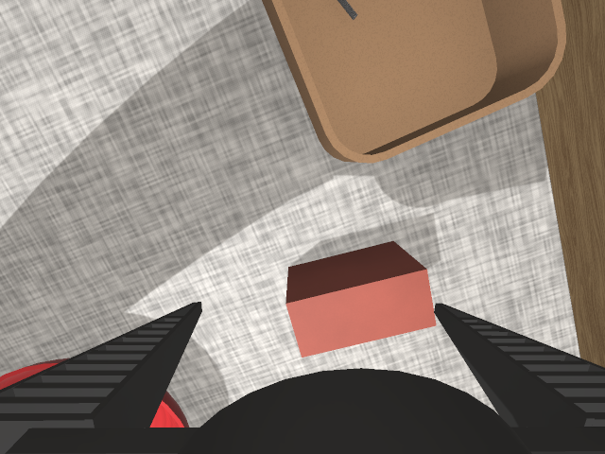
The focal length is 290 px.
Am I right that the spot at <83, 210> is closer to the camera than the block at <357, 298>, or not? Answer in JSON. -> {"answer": false}
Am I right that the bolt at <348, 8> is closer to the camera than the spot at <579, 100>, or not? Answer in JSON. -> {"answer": true}
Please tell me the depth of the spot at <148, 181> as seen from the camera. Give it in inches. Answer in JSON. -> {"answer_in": 8.0}
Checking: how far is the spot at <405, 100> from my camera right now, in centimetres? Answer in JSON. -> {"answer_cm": 19.3}
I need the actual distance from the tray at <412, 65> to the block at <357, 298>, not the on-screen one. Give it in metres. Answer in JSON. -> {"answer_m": 0.153}
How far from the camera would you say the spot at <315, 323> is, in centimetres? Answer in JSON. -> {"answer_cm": 16.8}
